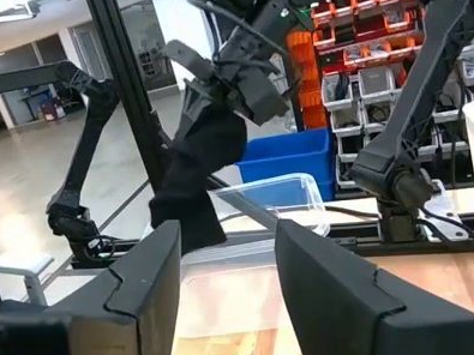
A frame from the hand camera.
Q1. tool tip to the black knit cloth located at (x=190, y=179), distance please
A1. 364 mm.

